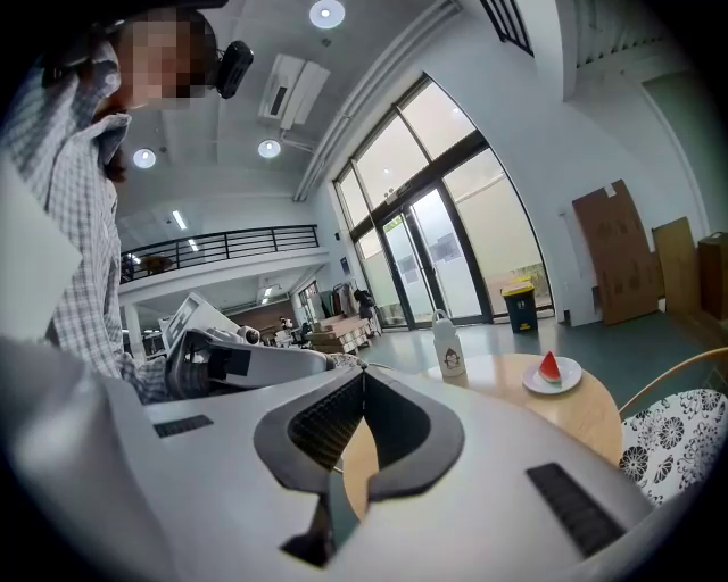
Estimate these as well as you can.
How far back from the lens is the point at <282, 269> (centimetres)? Number only. -> 426
Which of the point at <288, 196> and the point at <230, 204> is at the front, depth-wise? -> point at <230, 204>
Estimate the distance that separates the point at <220, 269> and the point at <230, 204>. Answer in centimetres. Number only. -> 192
